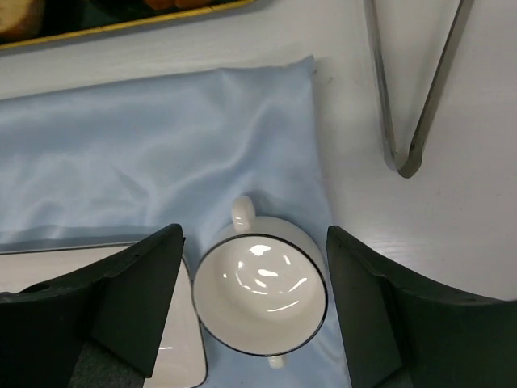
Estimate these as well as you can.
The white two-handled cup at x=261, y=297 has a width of 4.1 inches.
